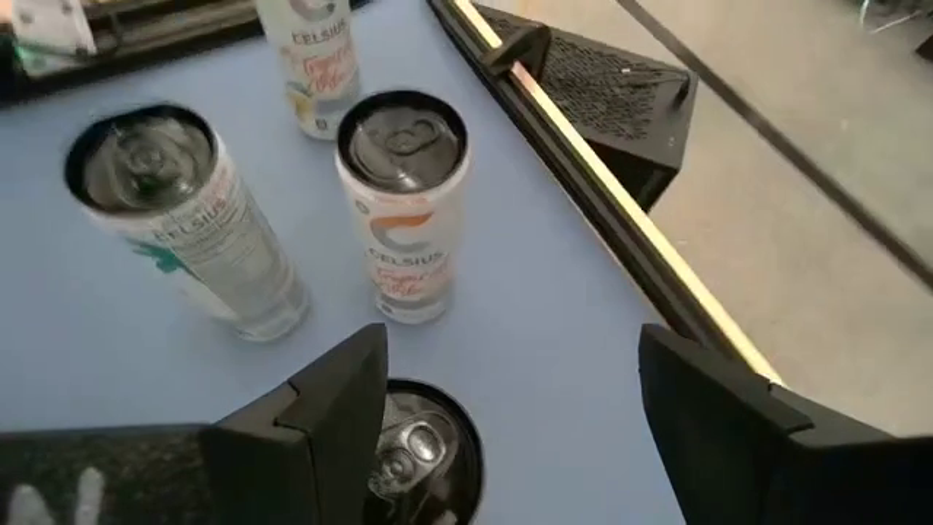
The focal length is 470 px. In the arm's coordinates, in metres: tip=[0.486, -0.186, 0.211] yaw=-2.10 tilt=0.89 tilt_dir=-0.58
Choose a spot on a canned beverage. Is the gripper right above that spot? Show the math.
Canned beverage: at (156, 187)
Spot straight below the gripper: (466, 464)
Error right in the image ~ -0.128 m
Error up in the image ~ 0.075 m
Image right, in the arm's axes = (cos(yaw), sin(yaw)) = (cos(-2.10), sin(-2.10)) = (-0.505, -0.863)
Image up, in the arm's axes = (-sin(yaw), cos(yaw)) = (0.863, -0.505)
Move = error right * image right + error up * image up = -0.128 * (-0.505, -0.863) + 0.075 * (0.863, -0.505) = (0.129, 0.073) m
Target = tip + move = (0.486, -0.186) + (0.129, 0.073) = (0.615, -0.113) m
Distance to move = sqrt(0.129**2 + 0.073**2) = 0.148 m
Lined up (within 0.02 m)? 0.148 >= 0.02, so no
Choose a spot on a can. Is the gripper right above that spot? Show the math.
Can: at (306, 24)
Spot straight below the gripper: (466, 464)
Error right in the image ~ -0.108 m
Error up in the image ~ 0.230 m
Image right, in the arm's axes = (cos(yaw), sin(yaw)) = (cos(-2.10), sin(-2.10)) = (-0.505, -0.863)
Image up, in the arm's axes = (-sin(yaw), cos(yaw)) = (0.863, -0.505)
Move = error right * image right + error up * image up = -0.108 * (-0.505, -0.863) + 0.230 * (0.863, -0.505) = (0.253, -0.023) m
Target = tip + move = (0.486, -0.186) + (0.253, -0.023) = (0.739, -0.209) m
Distance to move = sqrt(0.253**2 + (-0.023)**2) = 0.254 m
Lined up (within 0.02 m)? 0.254 >= 0.02, so no
